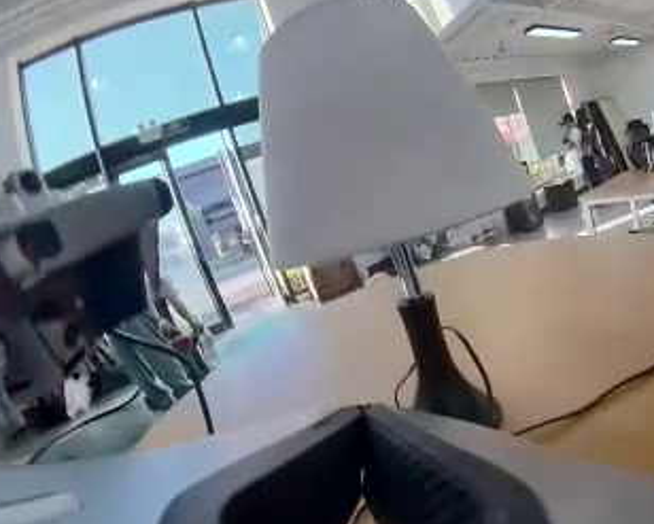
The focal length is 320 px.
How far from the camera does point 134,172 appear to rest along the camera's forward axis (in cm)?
355.8

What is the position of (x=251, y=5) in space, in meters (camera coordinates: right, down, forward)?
(-1.086, -3.362, 3.517)

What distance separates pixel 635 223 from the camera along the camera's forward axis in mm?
2159

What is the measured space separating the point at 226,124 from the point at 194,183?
82.0cm

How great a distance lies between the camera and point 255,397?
49.0cm

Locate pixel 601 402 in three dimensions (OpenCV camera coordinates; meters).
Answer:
(0.221, 0.119, 0.194)

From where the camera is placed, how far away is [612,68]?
325.7 centimetres

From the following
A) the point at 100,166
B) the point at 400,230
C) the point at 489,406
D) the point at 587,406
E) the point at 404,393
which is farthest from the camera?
the point at 100,166

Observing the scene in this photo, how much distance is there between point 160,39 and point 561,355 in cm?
485.8

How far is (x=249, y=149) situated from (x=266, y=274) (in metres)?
1.557

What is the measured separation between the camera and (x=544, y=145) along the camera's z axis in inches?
160.97

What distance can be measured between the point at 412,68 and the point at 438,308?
0.446 metres

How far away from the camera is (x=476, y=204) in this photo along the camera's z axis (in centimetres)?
15.3

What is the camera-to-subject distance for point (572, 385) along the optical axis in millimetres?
230

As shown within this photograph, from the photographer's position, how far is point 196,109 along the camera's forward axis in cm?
359.9

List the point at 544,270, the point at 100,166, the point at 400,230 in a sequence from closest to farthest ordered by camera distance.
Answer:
the point at 400,230 → the point at 544,270 → the point at 100,166

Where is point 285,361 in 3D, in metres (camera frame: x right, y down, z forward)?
(-0.080, 0.188, 0.595)

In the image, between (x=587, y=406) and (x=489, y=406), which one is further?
(x=489, y=406)

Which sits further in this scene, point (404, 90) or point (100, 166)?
point (100, 166)

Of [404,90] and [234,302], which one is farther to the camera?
[234,302]

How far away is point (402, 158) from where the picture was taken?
160 millimetres

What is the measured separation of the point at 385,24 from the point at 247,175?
153.21 inches

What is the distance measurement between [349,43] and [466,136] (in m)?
0.092
